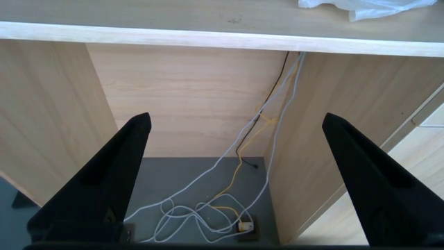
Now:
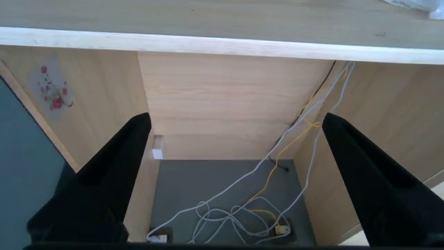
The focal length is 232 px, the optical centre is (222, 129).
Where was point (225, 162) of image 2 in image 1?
[194, 160]
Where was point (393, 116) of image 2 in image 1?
[332, 109]
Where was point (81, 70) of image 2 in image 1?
out of view
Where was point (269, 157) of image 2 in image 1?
[236, 155]
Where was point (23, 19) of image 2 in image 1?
out of view
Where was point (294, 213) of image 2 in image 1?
[258, 210]
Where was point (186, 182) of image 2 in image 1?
[153, 179]
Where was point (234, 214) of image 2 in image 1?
[198, 211]
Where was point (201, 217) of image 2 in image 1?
[165, 213]
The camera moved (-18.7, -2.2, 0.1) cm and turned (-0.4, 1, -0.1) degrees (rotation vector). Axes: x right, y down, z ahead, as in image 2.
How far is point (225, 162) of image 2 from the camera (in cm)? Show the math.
Match in image 1: (194, 160)
Lens distortion: small
Corrected for the turn = (194, 160) rotated by (0.4, -1, 0.1) degrees = (190, 158)
Shift in x = 190 - 225 = -35 px
Pixels from centre = 190 - 222 = -32 px
Depth = (focal length × move right - pixels from centre × move ahead) / shift = (232 × (-18.7) - (-32) × 0.1) / (-35) = (-4338.4 - (-3.2)) / (-35) = -4335.2 / (-35) = 123.9 cm
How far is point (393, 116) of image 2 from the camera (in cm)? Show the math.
Match in image 1: (332, 109)
Lens distortion: small
Corrected for the turn = (332, 109) rotated by (0.4, -1, 0.1) degrees = (327, 108)
Shift in x = 327 - 393 = -66 px
Pixels from centre = 327 - 222 = 105 px
Depth = (focal length × move right - pixels from centre × move ahead) / shift = (232 × (-18.7) - 105 × 0.1) / (-66) = (-4338.4 - 10.5) / (-66) = -4348.9 / (-66) = 65.9 cm
